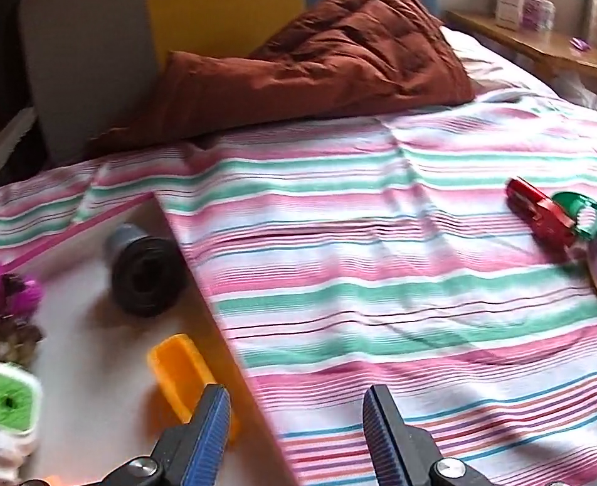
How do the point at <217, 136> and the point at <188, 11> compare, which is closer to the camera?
The point at <217, 136>.
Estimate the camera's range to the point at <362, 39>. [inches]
Approx. 20.9 inches.
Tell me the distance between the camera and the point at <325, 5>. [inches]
Approx. 24.6 inches.
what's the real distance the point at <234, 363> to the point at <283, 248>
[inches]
Approx. 4.8 inches.
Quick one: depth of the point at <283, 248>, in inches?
Approx. 12.0 inches.
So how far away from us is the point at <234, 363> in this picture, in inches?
Approx. 8.0 inches.
